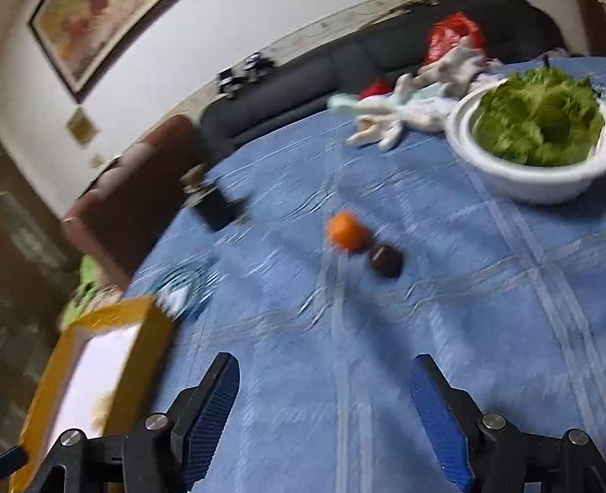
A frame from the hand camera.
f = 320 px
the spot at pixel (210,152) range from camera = 63.1 inches
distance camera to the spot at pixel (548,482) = 1.7 inches
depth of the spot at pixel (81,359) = 14.3 inches
